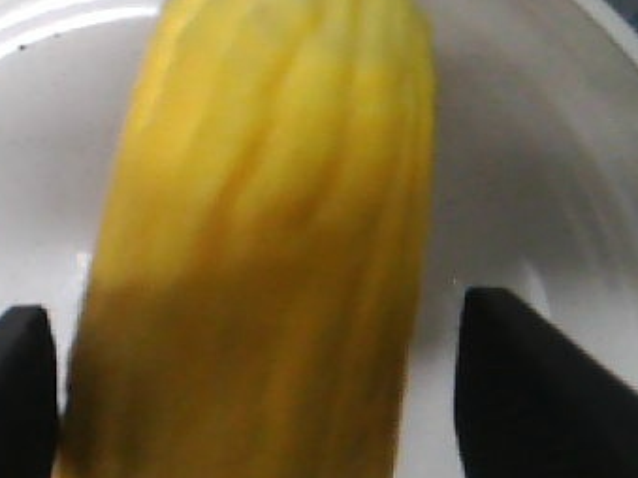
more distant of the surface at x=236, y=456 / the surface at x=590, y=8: The surface at x=590, y=8.
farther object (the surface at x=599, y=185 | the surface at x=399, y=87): The surface at x=599, y=185.
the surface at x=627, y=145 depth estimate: 14.9 cm.
